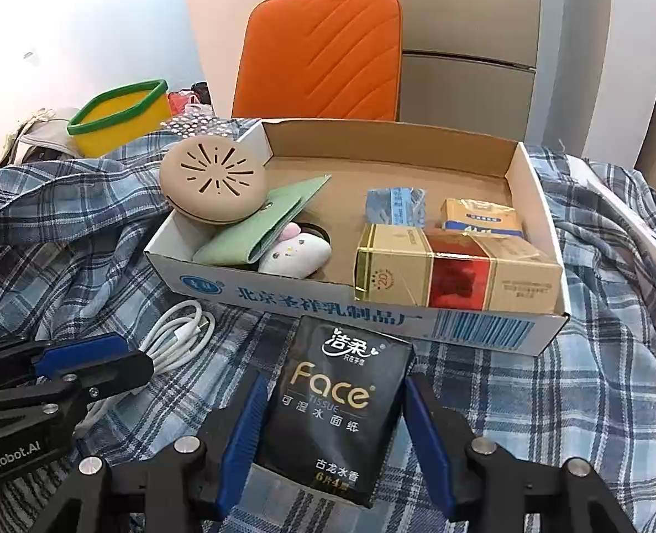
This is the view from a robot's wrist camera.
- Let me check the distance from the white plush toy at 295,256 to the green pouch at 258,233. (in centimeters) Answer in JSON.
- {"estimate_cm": 2.6}
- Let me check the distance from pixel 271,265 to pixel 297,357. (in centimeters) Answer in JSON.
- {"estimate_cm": 8.2}
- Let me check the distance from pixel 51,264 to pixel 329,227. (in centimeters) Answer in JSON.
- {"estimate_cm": 24.6}
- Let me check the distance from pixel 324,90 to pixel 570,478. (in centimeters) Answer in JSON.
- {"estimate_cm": 62.3}
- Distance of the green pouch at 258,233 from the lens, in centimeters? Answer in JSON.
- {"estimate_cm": 19.6}
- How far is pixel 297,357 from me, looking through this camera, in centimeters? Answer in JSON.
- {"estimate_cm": 12.1}
